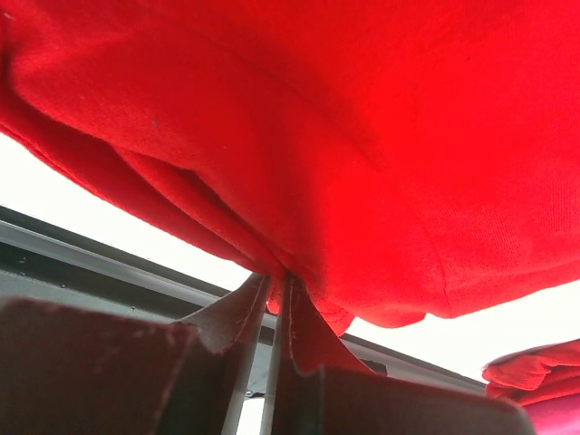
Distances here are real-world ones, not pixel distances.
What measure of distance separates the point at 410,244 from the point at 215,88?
0.083m

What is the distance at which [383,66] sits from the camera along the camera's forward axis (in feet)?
0.276

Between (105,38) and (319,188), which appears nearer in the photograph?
(105,38)

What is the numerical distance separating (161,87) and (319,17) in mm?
39

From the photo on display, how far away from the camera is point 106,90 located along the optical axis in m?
0.081

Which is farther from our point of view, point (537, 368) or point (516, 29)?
point (537, 368)

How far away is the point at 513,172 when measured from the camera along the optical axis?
108mm

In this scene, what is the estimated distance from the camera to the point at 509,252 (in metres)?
0.127

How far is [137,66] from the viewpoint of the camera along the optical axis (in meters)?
0.080

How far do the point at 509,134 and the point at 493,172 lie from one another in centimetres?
1.2

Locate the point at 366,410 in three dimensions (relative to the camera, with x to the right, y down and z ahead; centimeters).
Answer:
(0.7, 1.7, 3.3)

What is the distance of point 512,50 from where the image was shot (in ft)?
0.278

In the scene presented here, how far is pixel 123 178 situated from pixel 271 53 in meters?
0.057

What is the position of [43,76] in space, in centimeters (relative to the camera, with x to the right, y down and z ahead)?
(-5.7, -3.3, 8.0)

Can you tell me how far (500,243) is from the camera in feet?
0.406

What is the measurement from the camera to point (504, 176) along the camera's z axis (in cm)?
10.8

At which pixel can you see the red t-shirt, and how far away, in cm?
[317,118], 9.4 cm

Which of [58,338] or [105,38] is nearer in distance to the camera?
[58,338]
